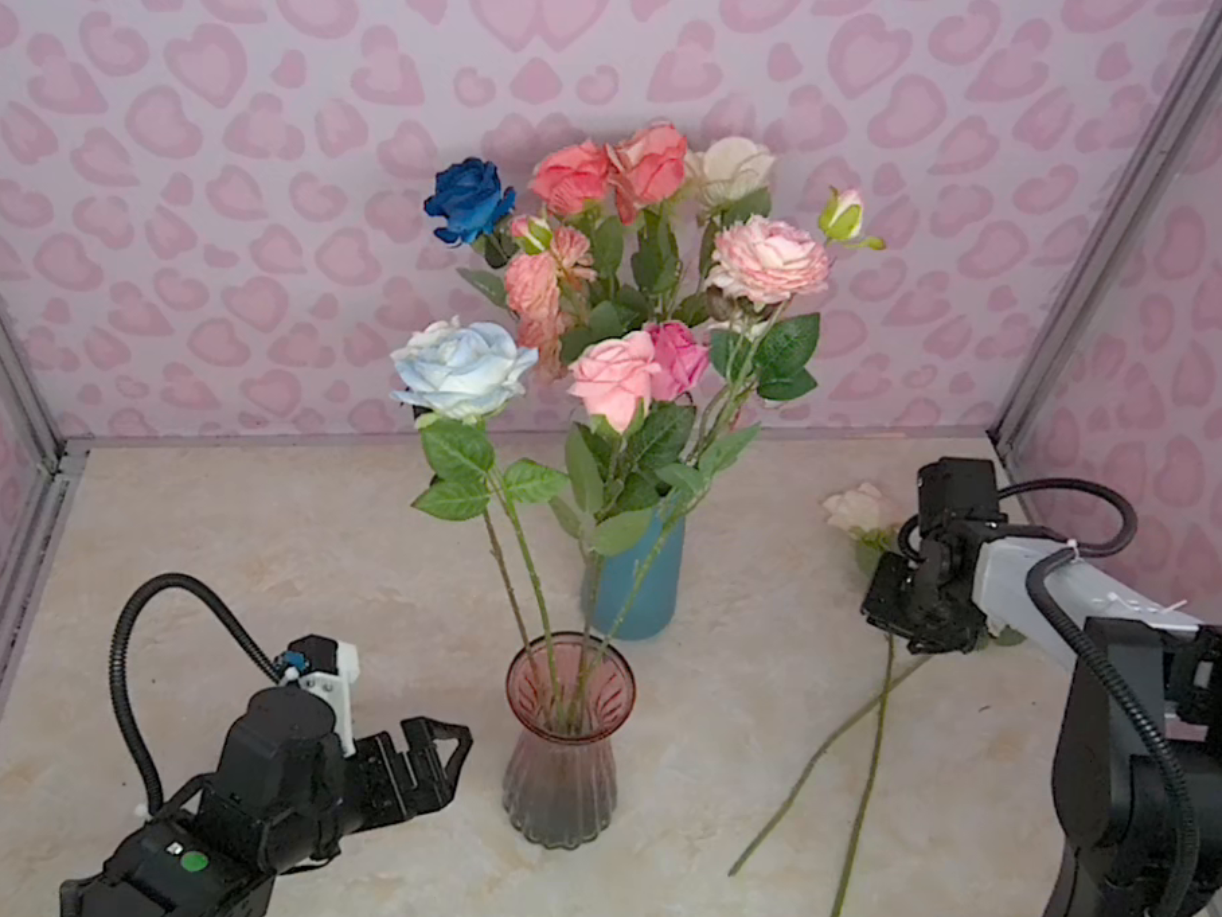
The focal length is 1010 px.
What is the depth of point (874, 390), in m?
1.219
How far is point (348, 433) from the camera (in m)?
1.263
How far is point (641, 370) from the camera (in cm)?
63.4
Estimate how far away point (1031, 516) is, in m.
1.214
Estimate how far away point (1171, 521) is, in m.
1.005
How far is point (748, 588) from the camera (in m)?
1.094
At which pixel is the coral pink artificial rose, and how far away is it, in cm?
(569, 178), 81.4 cm
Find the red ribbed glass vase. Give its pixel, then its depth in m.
(567, 694), 0.823 m
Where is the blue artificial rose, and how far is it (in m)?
(472, 202), 0.793 m
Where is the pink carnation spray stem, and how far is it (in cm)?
(538, 280), 76.3 cm
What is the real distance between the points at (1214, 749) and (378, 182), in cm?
82.1
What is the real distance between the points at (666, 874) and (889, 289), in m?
0.679
